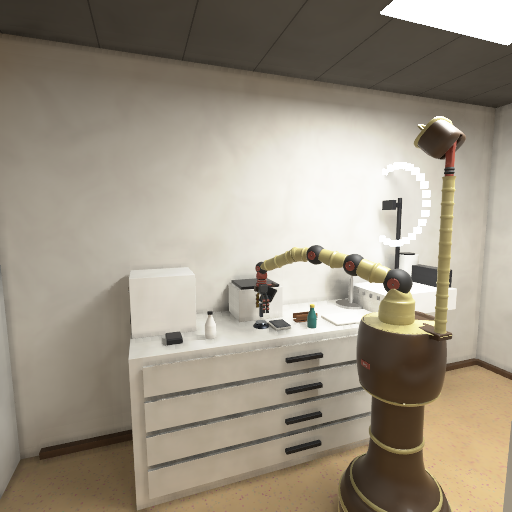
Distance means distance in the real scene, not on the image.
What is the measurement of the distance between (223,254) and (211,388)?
3.159 ft

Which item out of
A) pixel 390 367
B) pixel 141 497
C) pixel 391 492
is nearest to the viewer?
pixel 390 367

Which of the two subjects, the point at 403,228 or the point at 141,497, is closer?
the point at 141,497

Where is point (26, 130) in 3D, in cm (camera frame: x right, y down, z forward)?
(-136.2, -74.5, 191.4)

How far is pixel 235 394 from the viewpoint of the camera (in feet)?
5.969

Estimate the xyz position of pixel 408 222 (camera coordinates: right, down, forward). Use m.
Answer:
(1.392, -0.306, 2.944)

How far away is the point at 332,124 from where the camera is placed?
257.8 centimetres

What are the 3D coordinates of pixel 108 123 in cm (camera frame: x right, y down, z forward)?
(-93.9, -84.3, 205.2)

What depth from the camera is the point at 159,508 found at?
5.712 feet

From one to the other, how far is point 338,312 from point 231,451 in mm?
1167

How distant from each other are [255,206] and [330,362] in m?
1.217

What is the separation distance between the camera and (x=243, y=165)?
7.788 ft

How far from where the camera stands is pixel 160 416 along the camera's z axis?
1.690 metres

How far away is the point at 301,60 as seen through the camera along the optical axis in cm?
216.5

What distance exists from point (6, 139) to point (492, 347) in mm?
4411

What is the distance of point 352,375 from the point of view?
6.825 ft

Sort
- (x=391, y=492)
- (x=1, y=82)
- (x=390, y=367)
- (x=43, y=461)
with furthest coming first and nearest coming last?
(x=43, y=461) > (x=1, y=82) > (x=391, y=492) > (x=390, y=367)

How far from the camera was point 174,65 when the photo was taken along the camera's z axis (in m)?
2.143

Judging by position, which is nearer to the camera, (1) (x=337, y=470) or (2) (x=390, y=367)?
(2) (x=390, y=367)

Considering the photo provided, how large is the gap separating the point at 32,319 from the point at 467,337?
388.7 centimetres

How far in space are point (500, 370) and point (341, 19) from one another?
340.0cm

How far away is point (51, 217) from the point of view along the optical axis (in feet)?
6.581
